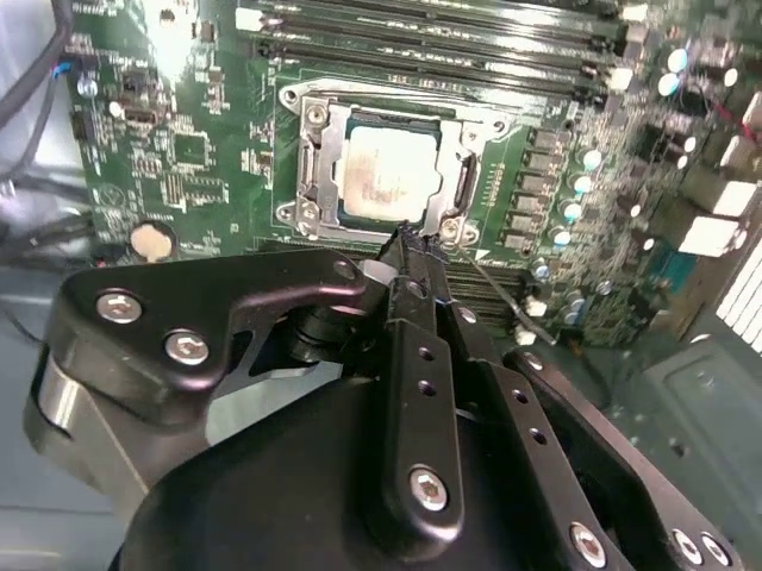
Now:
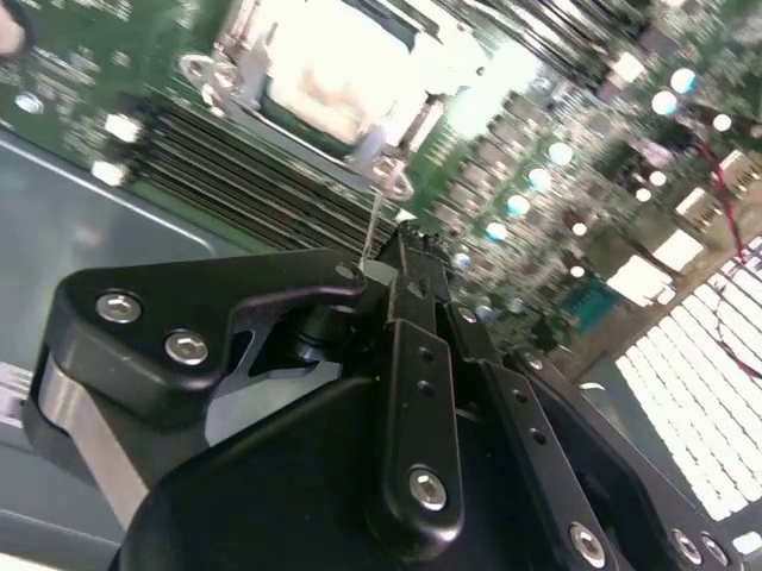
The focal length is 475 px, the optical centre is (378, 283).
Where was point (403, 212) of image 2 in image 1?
[479, 251]
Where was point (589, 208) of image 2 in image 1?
[638, 188]
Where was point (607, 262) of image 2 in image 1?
[673, 229]
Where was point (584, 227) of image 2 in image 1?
[638, 207]
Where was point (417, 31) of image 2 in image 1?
[439, 121]
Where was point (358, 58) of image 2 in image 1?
[401, 160]
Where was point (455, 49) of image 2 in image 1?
[472, 119]
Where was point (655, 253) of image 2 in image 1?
[713, 208]
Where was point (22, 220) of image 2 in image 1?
hidden
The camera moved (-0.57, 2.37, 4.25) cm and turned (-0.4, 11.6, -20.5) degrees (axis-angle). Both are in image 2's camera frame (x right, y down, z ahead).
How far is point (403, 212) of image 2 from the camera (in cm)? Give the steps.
Match in image 1: (479, 251)
Lens distortion: small
With the camera's turn undone = (479, 251) rotated by (0.4, -11.6, 20.5) degrees = (389, 268)
Parallax in y = 268 - 212 = 56 px
Pixels from centre = 268 - 283 = -15 px
Depth = (focal length * move down - pixels from centre * move ahead) / parallax = (475 * 2.37 - (-15) * 4.25) / 56 = (1125.75 - (-63.75)) / 56 = 1189.5 / 56 = 21.2 cm
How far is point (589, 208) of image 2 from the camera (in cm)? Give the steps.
Match in image 1: (638, 188)
Lens distortion: small
With the camera's turn undone = (638, 188) rotated by (0.4, -11.6, 20.5) degrees = (541, 266)
Parallax in y = 266 - 208 = 58 px
Pixels from centre = 266 - 283 = -17 px
Depth = (focal length * move down - pixels from centre * move ahead) / parallax = (475 * 2.37 - (-17) * 4.25) / 58 = (1125.75 - (-72.25)) / 58 = 1198 / 58 = 20.7 cm
